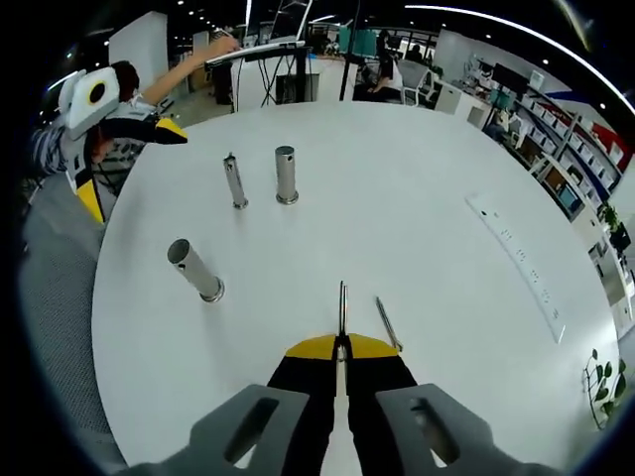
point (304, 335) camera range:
15.5 cm
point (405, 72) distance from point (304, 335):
264.3 cm
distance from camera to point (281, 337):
15.1 cm
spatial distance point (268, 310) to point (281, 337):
2.5 cm
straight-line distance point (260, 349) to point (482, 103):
407.5 cm
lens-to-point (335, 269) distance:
19.3 cm
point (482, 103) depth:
219.2 cm
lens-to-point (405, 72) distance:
167.1 cm
